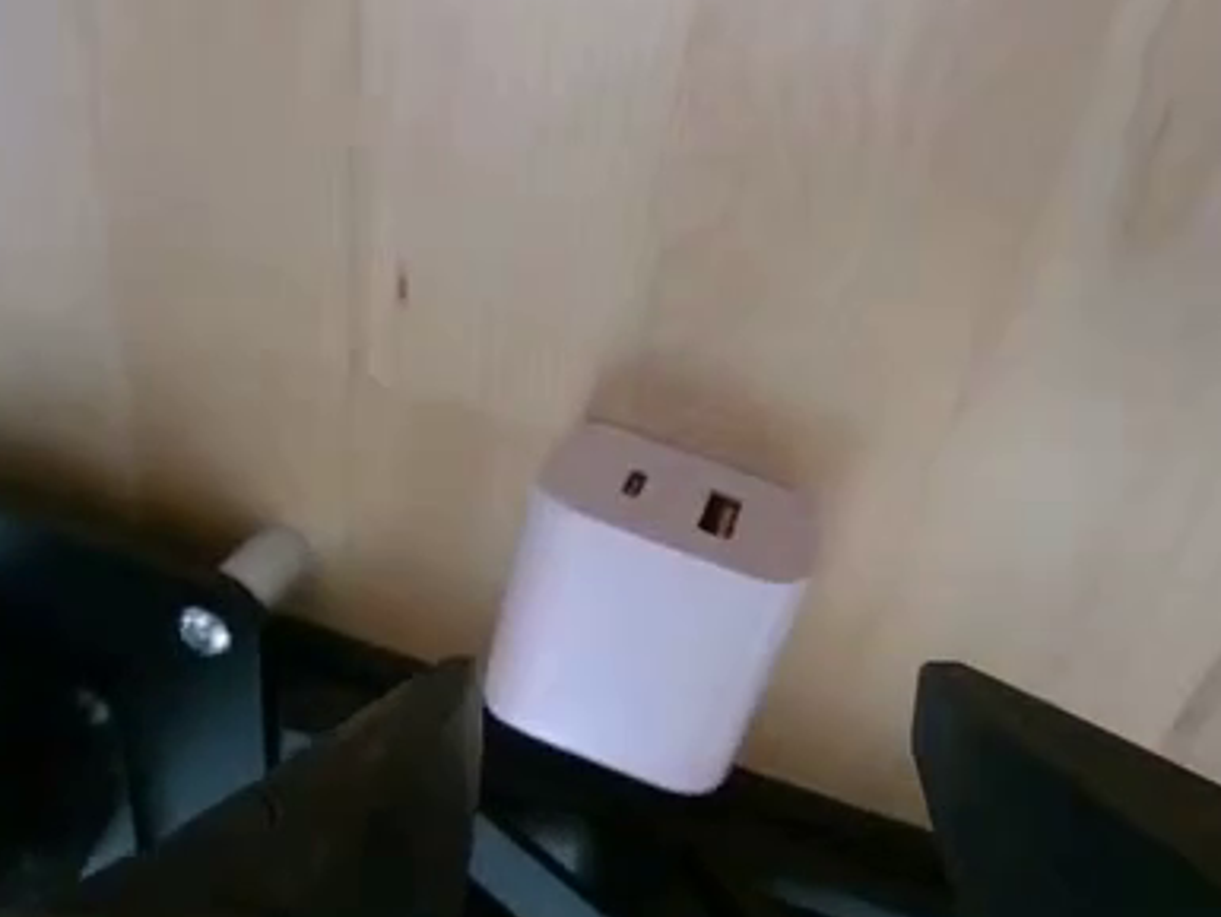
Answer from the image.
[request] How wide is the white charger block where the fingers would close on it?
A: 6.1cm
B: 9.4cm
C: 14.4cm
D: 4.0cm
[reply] D
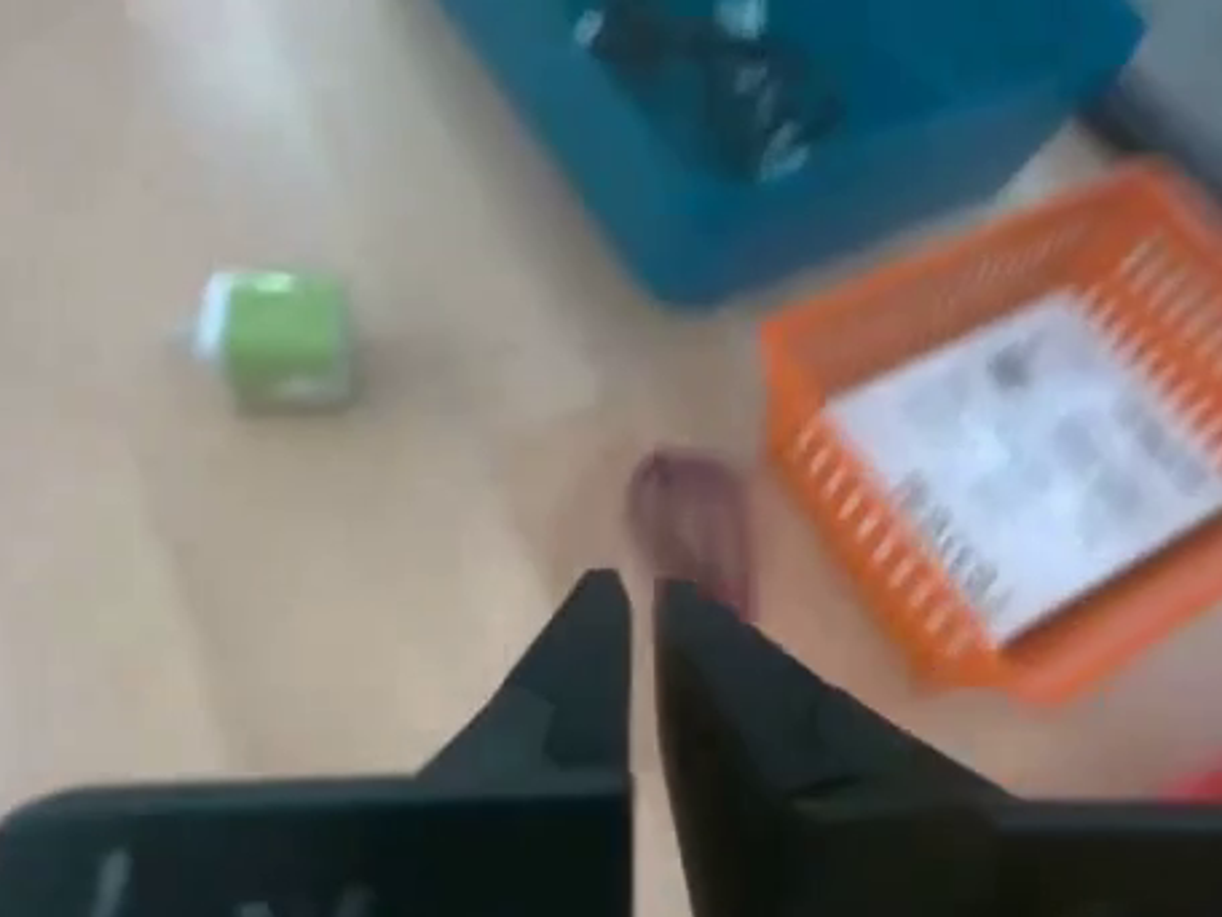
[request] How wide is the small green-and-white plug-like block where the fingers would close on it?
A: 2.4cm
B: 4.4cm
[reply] B
